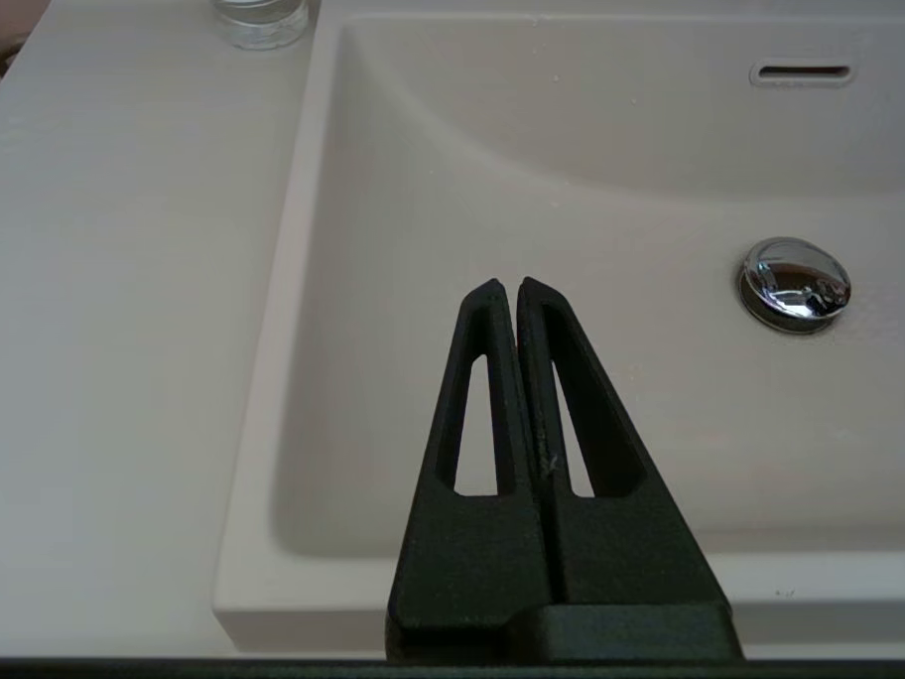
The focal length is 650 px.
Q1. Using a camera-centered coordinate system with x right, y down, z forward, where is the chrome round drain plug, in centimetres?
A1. [22.6, -3.3, 43.4]

